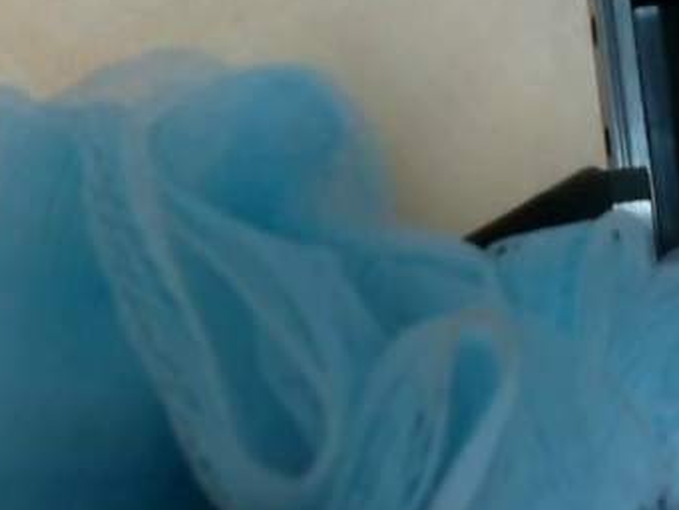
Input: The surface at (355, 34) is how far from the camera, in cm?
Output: ~25.1 centimeters
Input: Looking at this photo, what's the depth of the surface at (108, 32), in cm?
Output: ~22.7 centimeters
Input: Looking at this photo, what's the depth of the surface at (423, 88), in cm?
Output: ~25.9 centimeters
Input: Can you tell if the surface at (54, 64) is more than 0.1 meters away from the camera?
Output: yep
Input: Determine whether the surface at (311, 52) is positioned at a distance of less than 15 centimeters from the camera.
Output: nope
